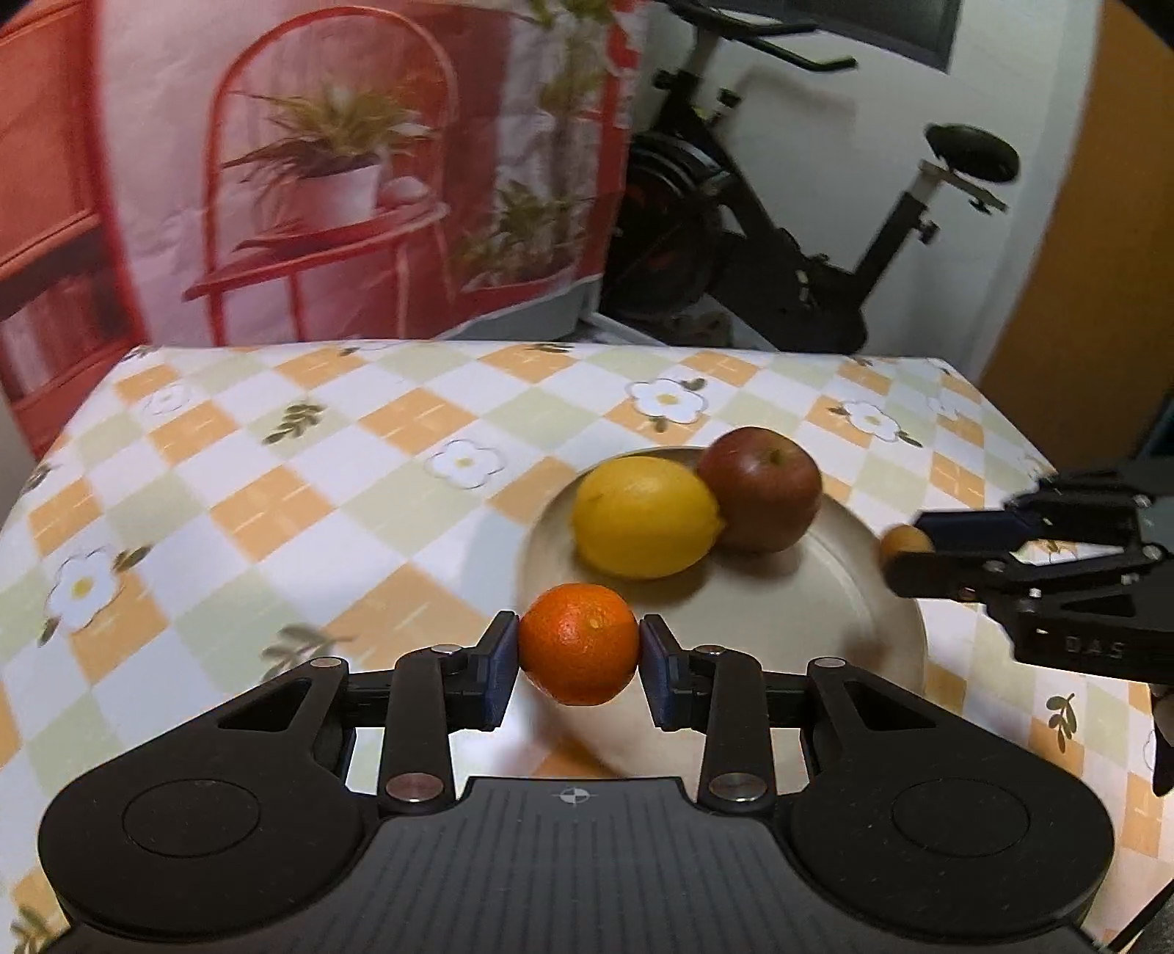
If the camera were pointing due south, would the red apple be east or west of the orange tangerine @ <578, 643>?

West.

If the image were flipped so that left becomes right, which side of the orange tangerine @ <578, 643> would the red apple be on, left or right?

Left.

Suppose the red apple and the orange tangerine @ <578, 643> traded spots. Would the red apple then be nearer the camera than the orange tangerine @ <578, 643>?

Yes.

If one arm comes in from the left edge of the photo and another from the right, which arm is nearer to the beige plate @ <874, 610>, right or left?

Right.

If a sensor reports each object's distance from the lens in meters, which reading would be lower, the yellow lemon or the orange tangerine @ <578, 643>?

The orange tangerine.

